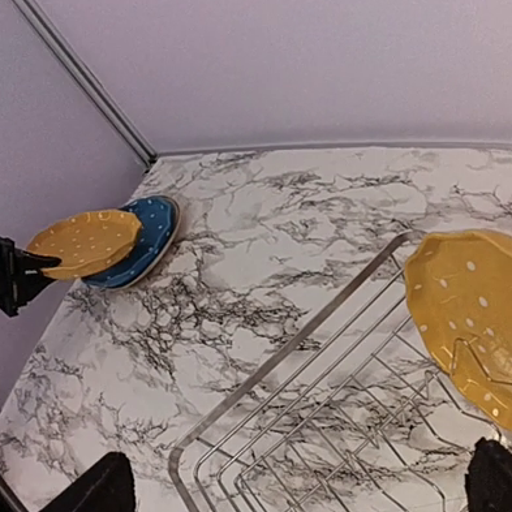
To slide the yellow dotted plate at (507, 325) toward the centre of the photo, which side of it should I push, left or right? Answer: Right
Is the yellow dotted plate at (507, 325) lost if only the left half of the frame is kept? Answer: Yes
